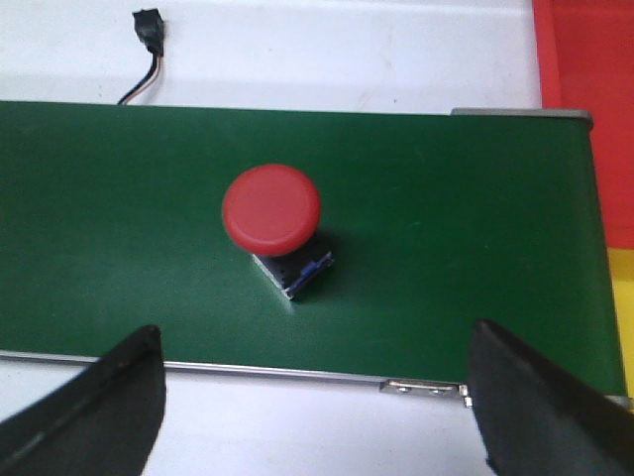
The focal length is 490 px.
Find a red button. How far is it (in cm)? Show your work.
Location: (271, 207)
Endpoints: (223, 210), (320, 210)
Size in the image = 320 - 223 = 97 px
Real size ~ 4.0 cm
Distance = focal length * real size / size in the image = 490 * 4.0 / 97 = 20.2 cm
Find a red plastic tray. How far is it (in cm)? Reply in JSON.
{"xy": [584, 35], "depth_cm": 38.0}
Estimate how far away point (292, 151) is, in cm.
27.9
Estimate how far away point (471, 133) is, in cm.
27.7
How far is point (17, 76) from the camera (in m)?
0.397
